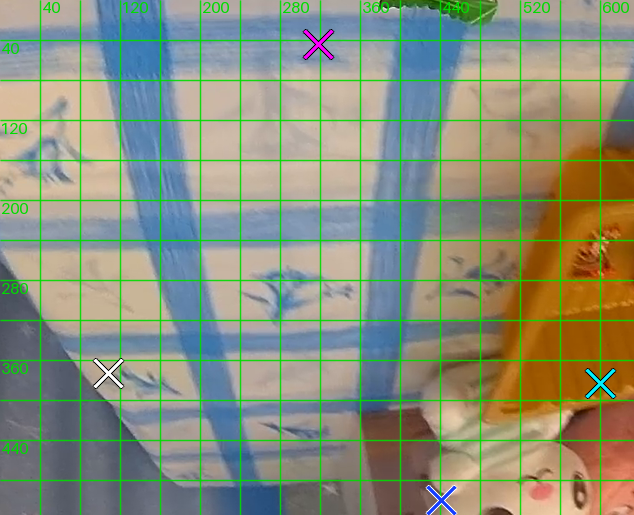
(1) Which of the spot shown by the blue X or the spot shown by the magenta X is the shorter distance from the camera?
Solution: That would be the spot shown by the magenta X.
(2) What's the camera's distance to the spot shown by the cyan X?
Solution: I'd say 41.1 cm.
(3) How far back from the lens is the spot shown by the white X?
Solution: Roughly 44.9 cm from the viewpoint.
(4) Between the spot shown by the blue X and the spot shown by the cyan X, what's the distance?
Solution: Approximately 13.8 cm.
